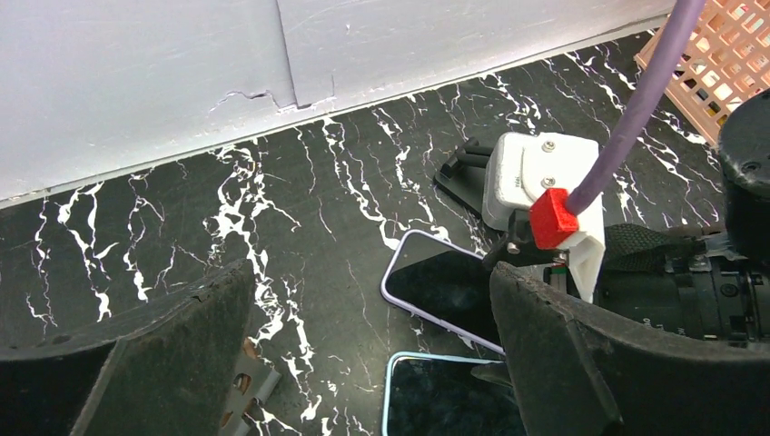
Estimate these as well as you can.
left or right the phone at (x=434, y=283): right
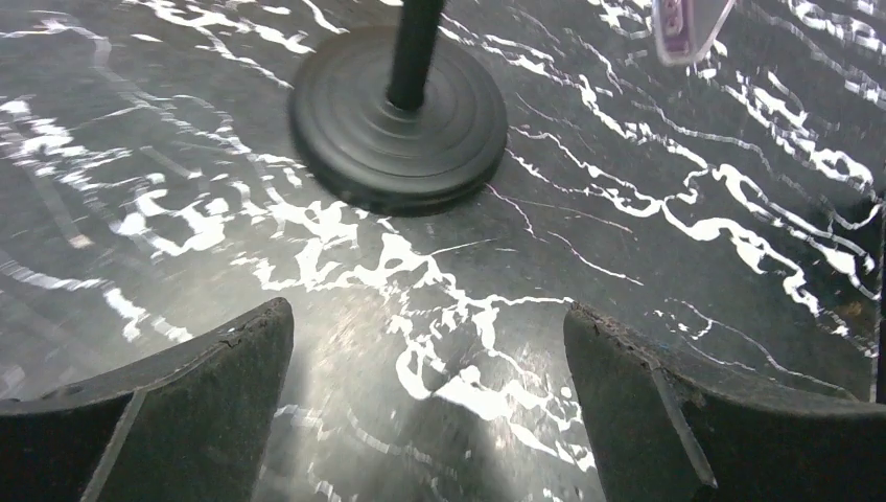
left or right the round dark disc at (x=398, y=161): left
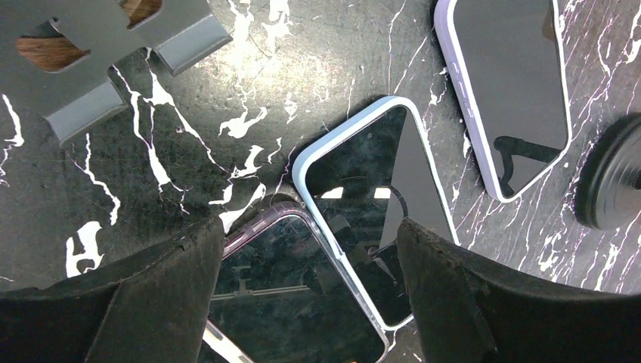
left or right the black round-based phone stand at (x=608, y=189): right
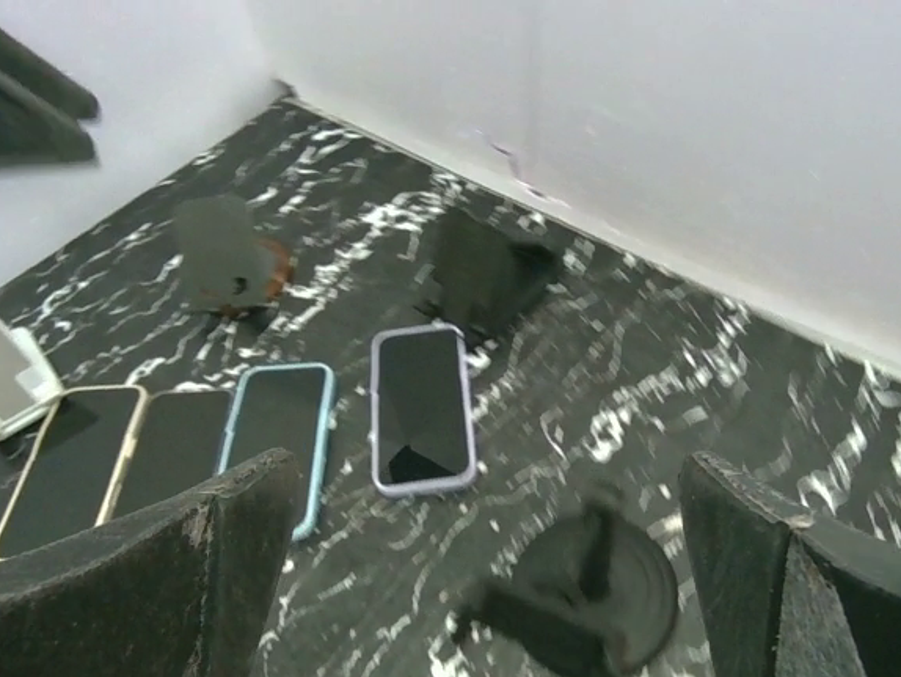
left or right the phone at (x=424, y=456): left
